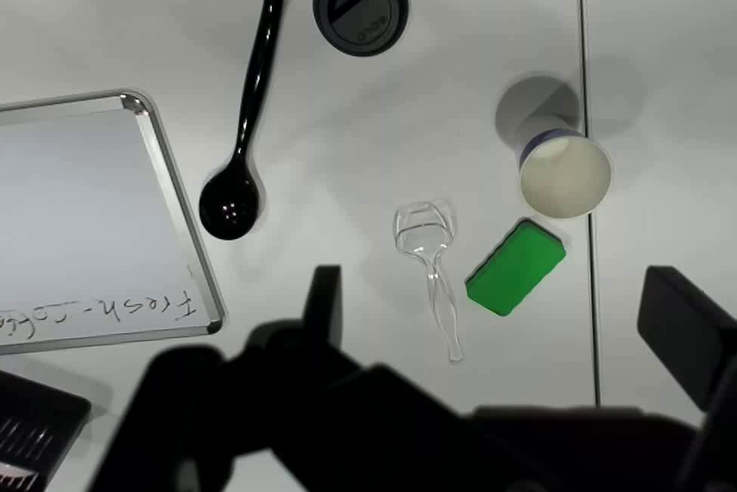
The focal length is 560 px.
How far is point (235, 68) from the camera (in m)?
0.507
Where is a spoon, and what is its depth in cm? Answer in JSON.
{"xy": [253, 96], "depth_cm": 51.4}
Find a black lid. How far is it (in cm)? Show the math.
Pixel: (360, 5)
Edges: (313, 6), (407, 6)
Size in pixels = 407 − 313 = 94 px
True size ≈ 8.1 cm
Distance from the camera = focal length × true size ÷ size in pixels = 560 × 8.1 ÷ 94 = 48.3 cm
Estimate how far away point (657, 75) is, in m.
0.507
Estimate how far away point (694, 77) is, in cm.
50.7
